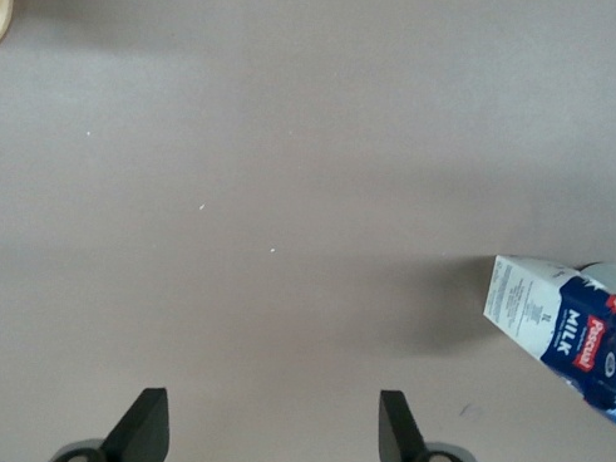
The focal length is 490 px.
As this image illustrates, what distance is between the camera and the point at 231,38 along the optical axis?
464 mm

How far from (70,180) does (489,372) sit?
505 millimetres

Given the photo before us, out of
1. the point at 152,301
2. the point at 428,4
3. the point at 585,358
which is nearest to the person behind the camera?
the point at 585,358

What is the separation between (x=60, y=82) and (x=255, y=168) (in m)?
0.201

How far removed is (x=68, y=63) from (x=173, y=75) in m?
0.099

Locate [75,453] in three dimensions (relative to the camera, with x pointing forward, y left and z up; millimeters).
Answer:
(111, 54, -52)

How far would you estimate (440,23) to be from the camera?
0.474 metres

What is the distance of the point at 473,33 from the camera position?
0.478 m

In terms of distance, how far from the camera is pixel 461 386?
0.566 metres

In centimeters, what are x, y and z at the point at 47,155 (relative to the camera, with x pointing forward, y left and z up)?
(47.5, 25.7, 7.5)

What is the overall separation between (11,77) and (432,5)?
40.5cm

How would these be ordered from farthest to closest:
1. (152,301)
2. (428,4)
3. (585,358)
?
1. (152,301)
2. (428,4)
3. (585,358)

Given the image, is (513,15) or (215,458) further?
(215,458)

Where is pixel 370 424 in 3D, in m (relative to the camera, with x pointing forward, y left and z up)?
(0.569, -0.074, -0.230)

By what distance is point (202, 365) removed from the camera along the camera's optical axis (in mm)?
537

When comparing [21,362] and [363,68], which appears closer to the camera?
[363,68]

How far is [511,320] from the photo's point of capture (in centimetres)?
49.4

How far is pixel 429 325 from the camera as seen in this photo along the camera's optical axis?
545 mm

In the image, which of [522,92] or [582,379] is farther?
[522,92]

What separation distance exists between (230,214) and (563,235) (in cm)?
36.2

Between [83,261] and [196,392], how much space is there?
7.48 inches

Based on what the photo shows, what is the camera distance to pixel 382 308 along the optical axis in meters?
0.536

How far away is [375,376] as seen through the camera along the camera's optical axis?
0.554 meters
